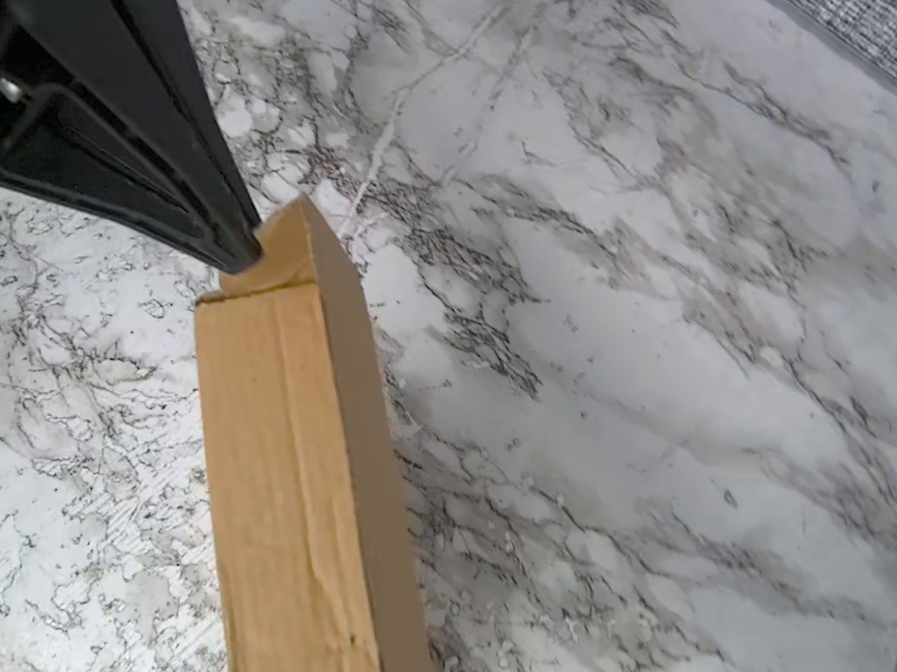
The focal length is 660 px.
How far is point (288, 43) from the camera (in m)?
0.458
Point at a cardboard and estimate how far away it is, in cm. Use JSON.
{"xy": [325, 632], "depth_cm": 17.2}
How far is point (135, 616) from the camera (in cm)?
32.8
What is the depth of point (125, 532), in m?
0.343
